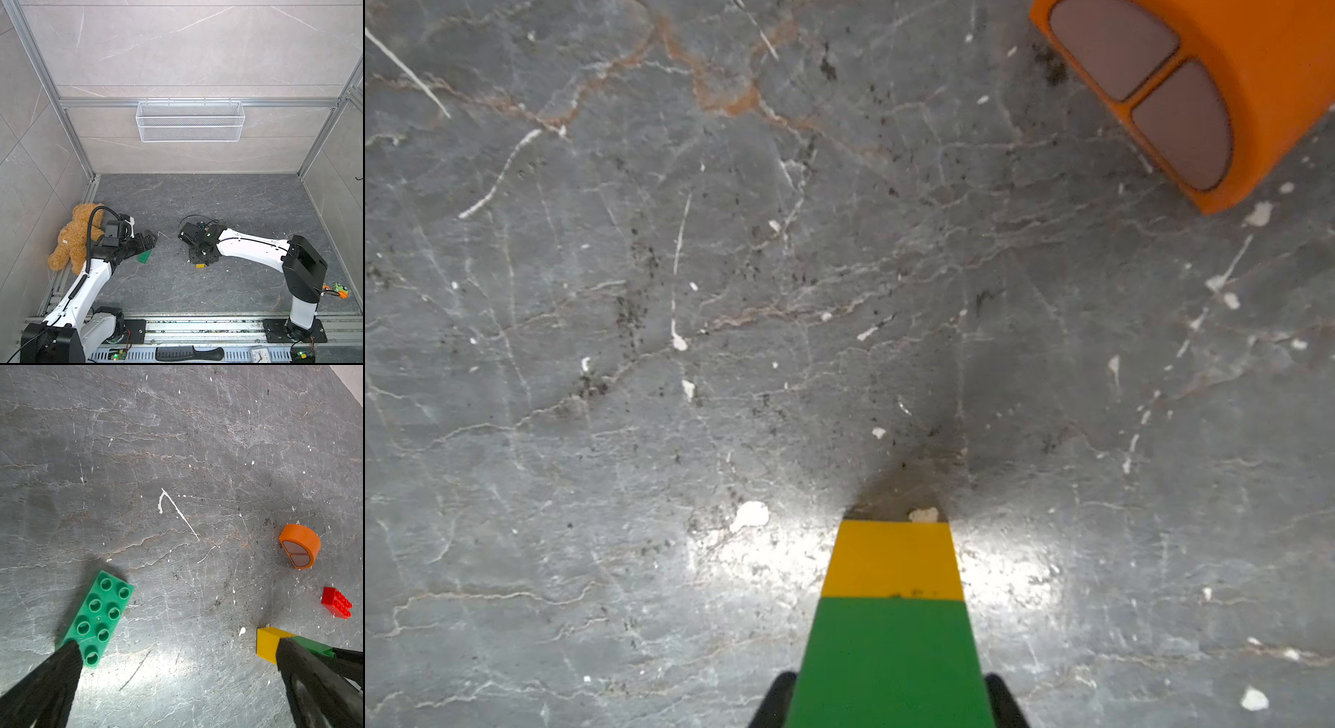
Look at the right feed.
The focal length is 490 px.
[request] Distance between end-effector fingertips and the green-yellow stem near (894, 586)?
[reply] 0.9 in
